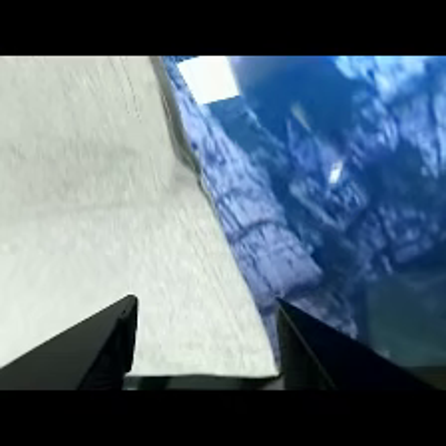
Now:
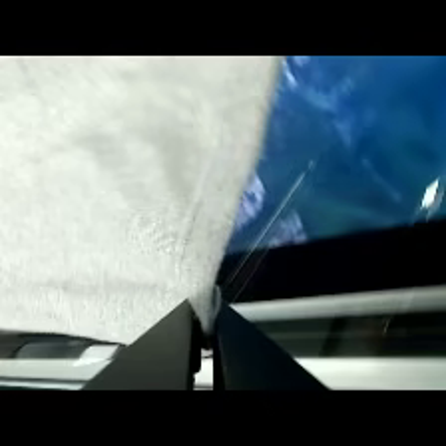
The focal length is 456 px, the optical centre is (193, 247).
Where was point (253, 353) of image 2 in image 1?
on the gripper
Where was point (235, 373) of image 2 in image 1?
on the gripper
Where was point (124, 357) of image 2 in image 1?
on the gripper
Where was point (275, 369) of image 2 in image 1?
on the gripper
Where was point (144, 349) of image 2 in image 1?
on the gripper
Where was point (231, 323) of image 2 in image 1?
on the gripper
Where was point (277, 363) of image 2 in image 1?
on the gripper
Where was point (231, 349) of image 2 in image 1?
on the gripper
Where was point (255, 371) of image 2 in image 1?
on the gripper
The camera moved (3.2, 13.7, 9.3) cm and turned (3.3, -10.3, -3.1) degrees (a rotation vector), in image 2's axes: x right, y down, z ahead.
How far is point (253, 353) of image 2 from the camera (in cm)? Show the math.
Match in image 1: it moves with the camera, so can't triangulate
Estimated depth ≈ 14.1 cm
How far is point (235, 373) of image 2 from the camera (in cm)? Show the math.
Match in image 1: it moves with the camera, so can't triangulate
Estimated depth ≈ 13.2 cm
